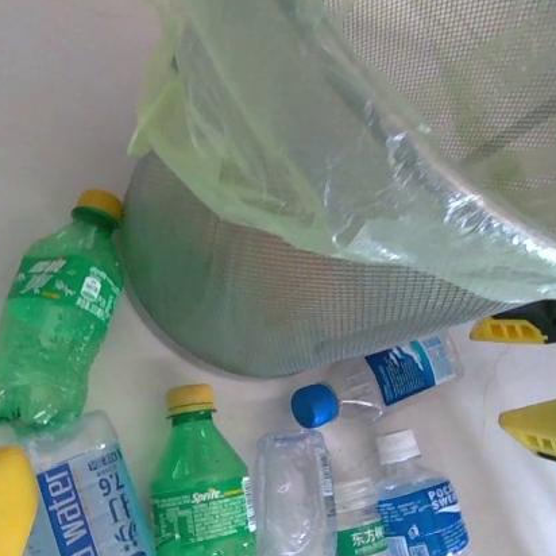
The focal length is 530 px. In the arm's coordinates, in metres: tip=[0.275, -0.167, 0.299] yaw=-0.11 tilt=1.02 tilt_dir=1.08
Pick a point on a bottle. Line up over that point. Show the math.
Bottle: at (29, 381)
Where the gripper would land: (73, 518)
Gap right in the picture ~ -0.034 m
Gap up in the picture ~ 0.067 m
Picture right, in the arm's axes = (cos(yaw), sin(yaw)) = (cos(-0.11), sin(-0.11)) = (0.994, -0.110)
Picture up, in the arm's axes = (-sin(yaw), cos(yaw)) = (0.110, 0.994)
Move = gap right * picture right + gap up * picture up = -0.034 * (0.994, -0.110) + 0.067 * (0.110, 0.994) = (-0.026, 0.070) m
New position = tip + move = (0.275, -0.167) + (-0.026, 0.070) = (0.249, -0.097) m
Distance to move = sqrt((-0.026)**2 + 0.070**2) = 0.075 m
Lined up before moving (within 0.02 m)? 0.075 >= 0.02, so no
